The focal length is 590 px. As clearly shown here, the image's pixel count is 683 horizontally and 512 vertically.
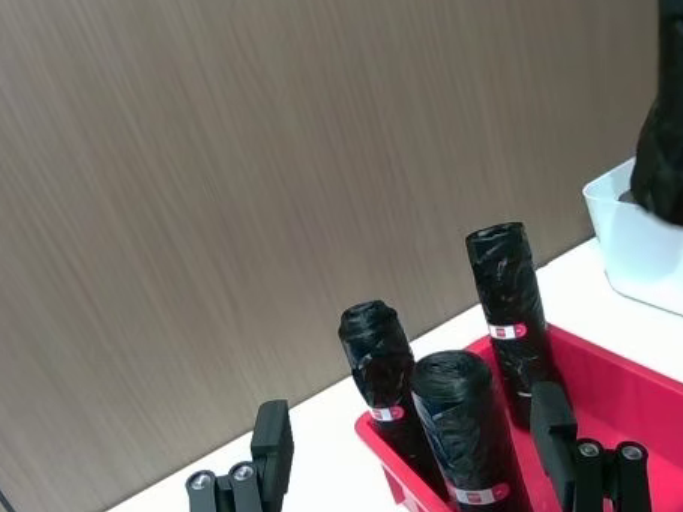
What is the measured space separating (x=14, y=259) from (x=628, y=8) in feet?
2.26

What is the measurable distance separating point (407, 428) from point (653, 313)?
0.978 ft

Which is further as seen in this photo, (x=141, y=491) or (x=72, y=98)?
(x=141, y=491)

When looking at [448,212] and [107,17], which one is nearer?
[107,17]

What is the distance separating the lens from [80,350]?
523mm

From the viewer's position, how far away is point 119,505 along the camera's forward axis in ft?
1.86

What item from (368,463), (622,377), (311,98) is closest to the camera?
(622,377)

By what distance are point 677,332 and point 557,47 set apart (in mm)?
333

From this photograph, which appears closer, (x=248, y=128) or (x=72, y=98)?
(x=72, y=98)

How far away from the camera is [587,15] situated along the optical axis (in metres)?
0.64

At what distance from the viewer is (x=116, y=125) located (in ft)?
1.61

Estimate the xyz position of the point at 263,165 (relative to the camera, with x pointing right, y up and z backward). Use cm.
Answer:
(-7.1, 8.3, -54.4)

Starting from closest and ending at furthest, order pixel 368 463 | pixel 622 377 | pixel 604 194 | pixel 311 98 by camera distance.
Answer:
pixel 622 377, pixel 368 463, pixel 311 98, pixel 604 194

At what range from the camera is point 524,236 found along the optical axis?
434mm

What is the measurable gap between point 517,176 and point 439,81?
0.487 feet

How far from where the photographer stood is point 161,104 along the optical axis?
49.9cm

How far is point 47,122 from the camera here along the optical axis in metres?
0.47

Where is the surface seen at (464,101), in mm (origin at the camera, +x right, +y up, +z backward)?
(130, 163, -607)

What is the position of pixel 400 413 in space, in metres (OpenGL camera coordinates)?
(0.040, -0.106, -0.403)

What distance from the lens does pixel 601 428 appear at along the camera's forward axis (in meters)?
0.44

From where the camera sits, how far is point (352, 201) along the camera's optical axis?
0.59 metres

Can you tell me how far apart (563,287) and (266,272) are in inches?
12.86

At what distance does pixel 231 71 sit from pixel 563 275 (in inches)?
16.71
